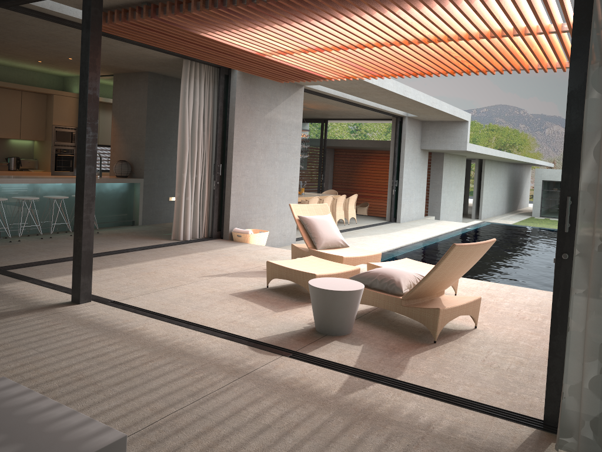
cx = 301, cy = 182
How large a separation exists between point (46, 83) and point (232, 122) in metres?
4.85

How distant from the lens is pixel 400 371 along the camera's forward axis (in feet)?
11.7

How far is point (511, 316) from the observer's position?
509 cm

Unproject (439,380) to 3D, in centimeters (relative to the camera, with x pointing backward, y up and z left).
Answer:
(-346, -132, -92)

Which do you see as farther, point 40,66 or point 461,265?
point 40,66

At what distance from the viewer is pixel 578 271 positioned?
2547 millimetres

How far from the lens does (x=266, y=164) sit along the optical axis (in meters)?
9.70

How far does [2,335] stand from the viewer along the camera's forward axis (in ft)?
12.5

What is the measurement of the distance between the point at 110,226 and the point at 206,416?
749 cm

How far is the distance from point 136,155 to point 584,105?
28.6 ft

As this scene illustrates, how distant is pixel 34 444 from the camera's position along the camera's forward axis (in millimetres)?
1988

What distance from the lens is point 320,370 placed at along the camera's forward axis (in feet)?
11.4

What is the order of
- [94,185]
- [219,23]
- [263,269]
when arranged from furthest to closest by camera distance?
[263,269], [219,23], [94,185]

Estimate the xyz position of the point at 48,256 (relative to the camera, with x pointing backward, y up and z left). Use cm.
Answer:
(-667, -95, 324)

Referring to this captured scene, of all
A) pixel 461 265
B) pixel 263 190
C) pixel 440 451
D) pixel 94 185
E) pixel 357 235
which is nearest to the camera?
pixel 440 451

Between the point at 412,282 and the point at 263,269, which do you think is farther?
the point at 263,269

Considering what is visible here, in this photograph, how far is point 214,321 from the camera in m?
4.45

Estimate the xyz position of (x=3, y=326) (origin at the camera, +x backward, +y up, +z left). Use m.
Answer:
(-3.99, -1.10, 2.28)

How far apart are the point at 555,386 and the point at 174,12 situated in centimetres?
452

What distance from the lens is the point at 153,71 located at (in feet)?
32.4

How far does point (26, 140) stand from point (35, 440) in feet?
32.9

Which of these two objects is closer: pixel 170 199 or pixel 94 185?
pixel 94 185

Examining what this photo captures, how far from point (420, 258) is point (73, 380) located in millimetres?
7768
